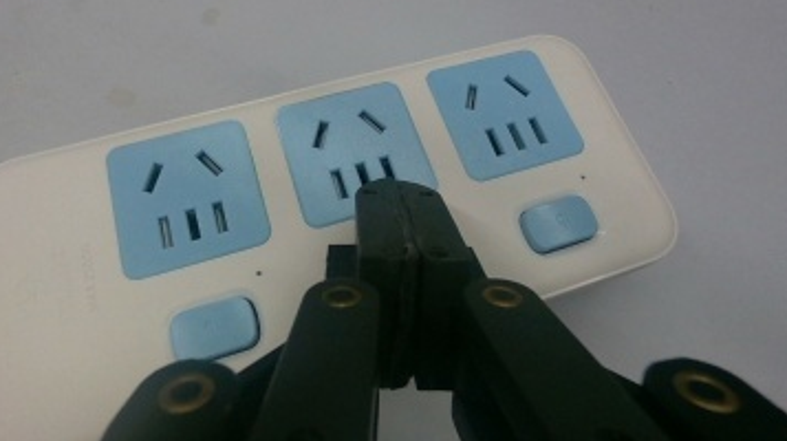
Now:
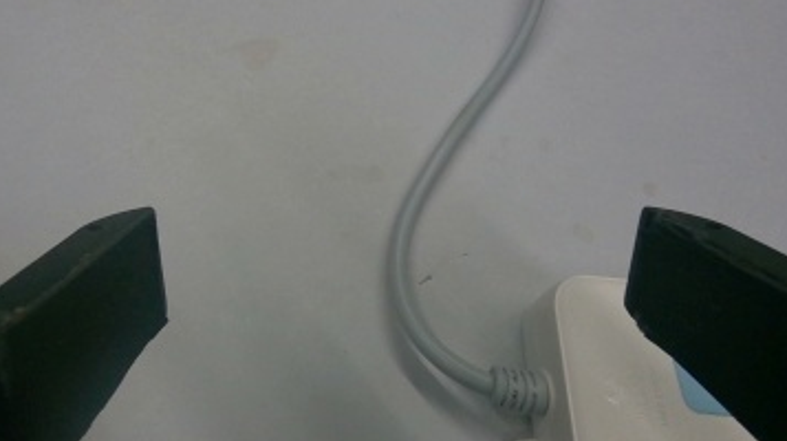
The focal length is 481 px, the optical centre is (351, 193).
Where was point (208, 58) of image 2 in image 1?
out of view
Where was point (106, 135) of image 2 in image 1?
out of view
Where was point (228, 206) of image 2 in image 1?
out of view
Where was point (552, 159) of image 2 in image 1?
[83, 18]
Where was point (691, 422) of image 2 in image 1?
[127, 295]
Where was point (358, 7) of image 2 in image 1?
out of view
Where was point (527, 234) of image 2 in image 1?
[46, 123]
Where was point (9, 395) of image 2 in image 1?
on the gripper
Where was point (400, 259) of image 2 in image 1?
out of view
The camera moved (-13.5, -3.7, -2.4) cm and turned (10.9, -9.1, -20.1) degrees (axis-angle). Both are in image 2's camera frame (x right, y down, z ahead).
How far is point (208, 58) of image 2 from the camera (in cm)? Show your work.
Same point in image 1: out of view, so can't triangulate
Depth: about 23.1 cm
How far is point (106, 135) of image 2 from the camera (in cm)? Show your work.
Same point in image 1: out of view, so can't triangulate
Depth: about 20.4 cm
